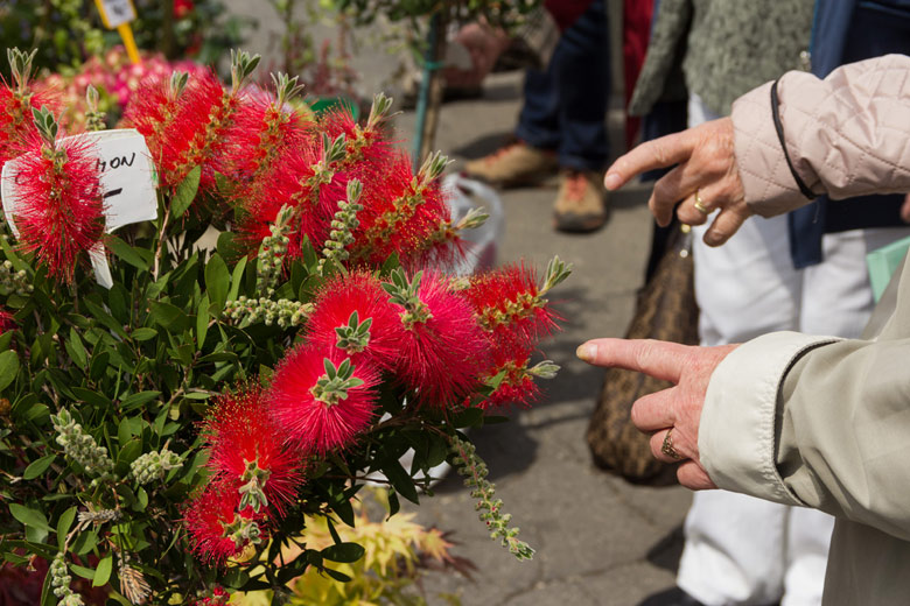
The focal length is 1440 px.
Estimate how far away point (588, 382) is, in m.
2.45
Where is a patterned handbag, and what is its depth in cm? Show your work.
Position in the image: (629, 386)
Endpoints: (613, 472), (687, 225)
Apparent span = sqrt((687 - 613)^2 + (472 - 225)^2) = 258 px
Actual span ≈ 35.3 cm
Depth = focal length * actual span / apparent span = 1440 * 35.3 / 258 = 197.0 cm
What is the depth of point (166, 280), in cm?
104.8
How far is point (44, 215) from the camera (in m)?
1.01
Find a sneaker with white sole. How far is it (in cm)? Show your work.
Position in the image: (580, 202)
Endpoints: (578, 232), (583, 171)
Apparent span = sqrt((583 - 578)^2 + (232 - 171)^2) = 61 px
Actual span ≈ 13.1 cm
Depth = focal length * actual span / apparent span = 1440 * 13.1 / 61 = 309.2 cm
